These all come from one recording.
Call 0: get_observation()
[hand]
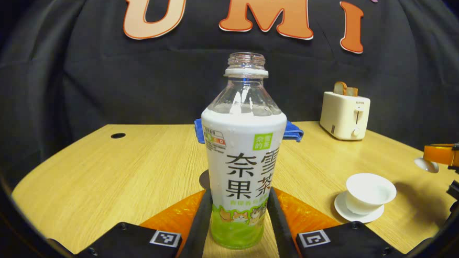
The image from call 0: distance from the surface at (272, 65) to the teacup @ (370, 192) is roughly 57.4 cm
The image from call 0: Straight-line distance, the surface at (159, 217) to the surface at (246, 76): 12.9 cm.
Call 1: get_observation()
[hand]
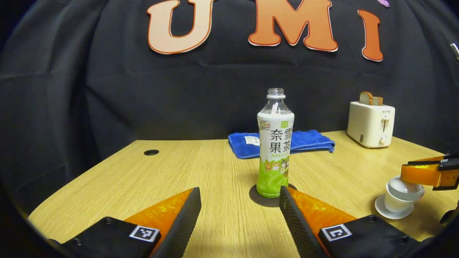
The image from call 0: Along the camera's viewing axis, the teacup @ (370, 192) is 14.7 cm out.
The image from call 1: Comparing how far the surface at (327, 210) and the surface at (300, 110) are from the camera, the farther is the surface at (300, 110).
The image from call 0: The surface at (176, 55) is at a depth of 54.5 cm.
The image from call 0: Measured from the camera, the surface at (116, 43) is 49.4 cm away.
